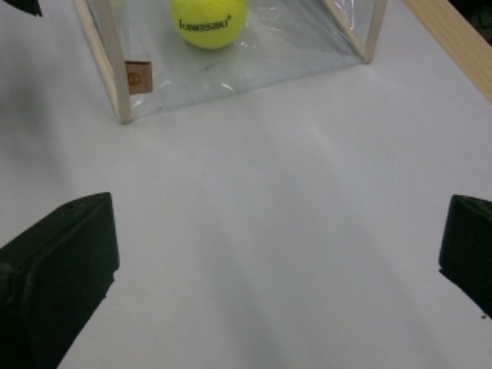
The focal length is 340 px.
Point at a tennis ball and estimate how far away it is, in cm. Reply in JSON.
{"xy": [208, 19], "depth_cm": 27.0}
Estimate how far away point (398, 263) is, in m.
0.249
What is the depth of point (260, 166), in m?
0.269
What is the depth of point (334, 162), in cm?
28.1
